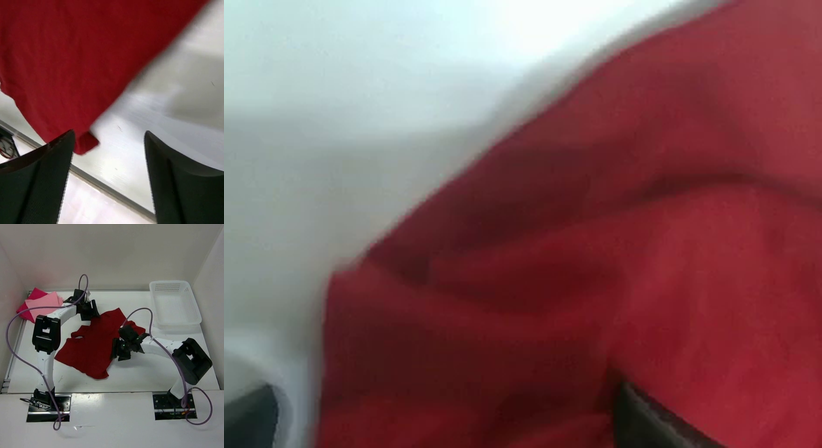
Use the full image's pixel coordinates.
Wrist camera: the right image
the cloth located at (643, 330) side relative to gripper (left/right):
right
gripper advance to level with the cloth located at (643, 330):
1.5 cm
